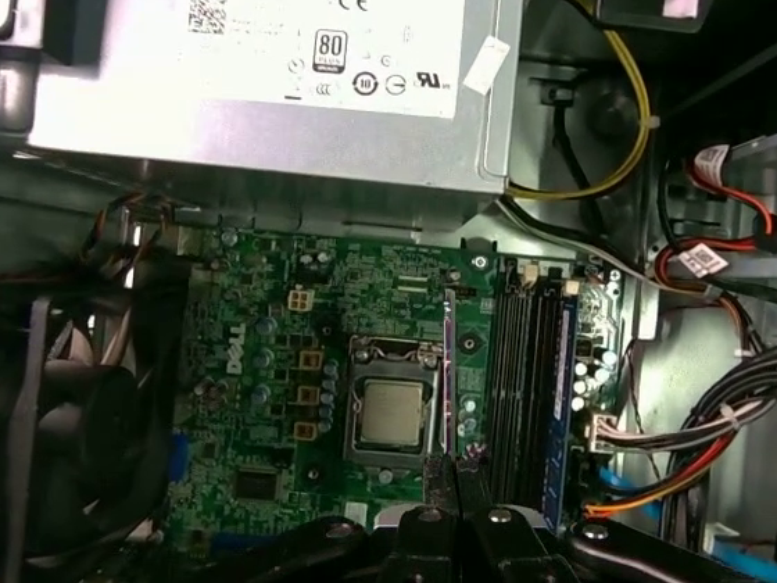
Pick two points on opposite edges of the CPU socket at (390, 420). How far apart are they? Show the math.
Actual span ≈ 6.6 cm
Opposite edges: (387, 467), (397, 338)
Span in the image = √((397 - 387)² + (467 - 338)²) = 129 px
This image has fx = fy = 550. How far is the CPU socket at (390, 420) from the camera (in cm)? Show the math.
Depth = focal length · actual span / span in the image = 550 · 6.6 / 129 = 28.1 cm
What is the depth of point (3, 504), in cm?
14.2
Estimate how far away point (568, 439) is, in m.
0.287
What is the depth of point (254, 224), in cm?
29.9
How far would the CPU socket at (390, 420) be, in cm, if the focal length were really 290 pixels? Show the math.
Depth = focal length · actual span / span in the image = 290 · 6.6 / 129 = 14.8 cm
